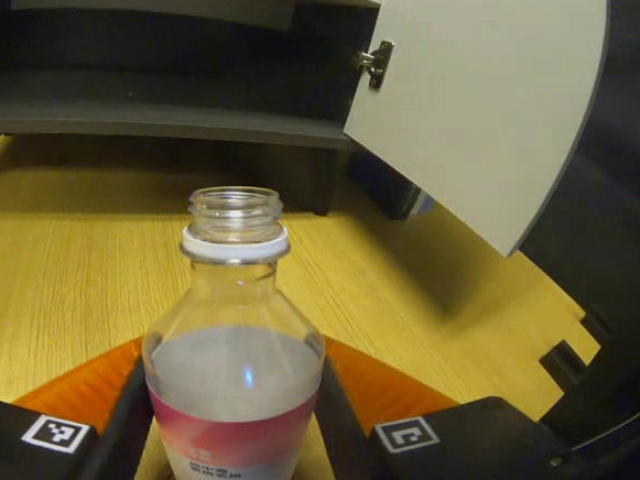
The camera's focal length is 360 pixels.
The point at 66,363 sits 17 cm from the camera.
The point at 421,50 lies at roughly 26 cm from the camera.
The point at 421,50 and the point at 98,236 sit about 35 cm from each other.
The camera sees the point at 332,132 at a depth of 35 cm.
